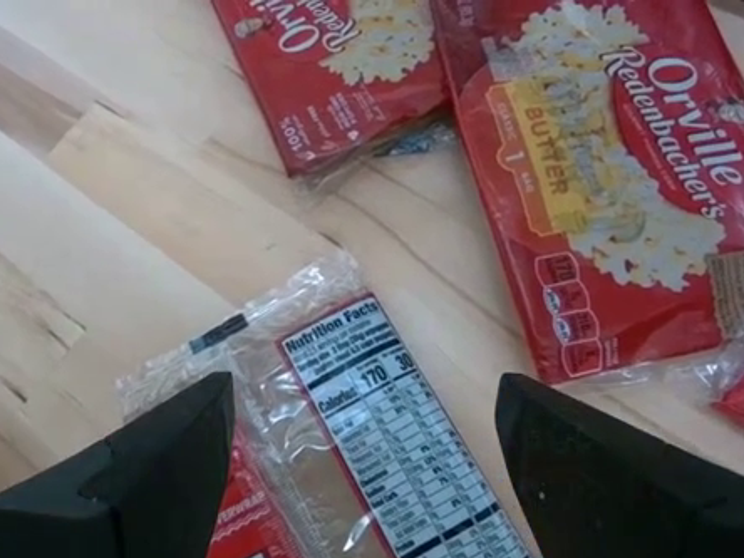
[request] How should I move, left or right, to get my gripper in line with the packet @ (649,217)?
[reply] right
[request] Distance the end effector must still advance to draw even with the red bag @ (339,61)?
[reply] about 159mm
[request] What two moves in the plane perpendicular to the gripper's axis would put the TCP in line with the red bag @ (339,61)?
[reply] left: 3mm and up: 72mm
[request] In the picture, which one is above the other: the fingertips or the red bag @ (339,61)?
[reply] the red bag @ (339,61)
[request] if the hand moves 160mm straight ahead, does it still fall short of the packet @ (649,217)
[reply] no
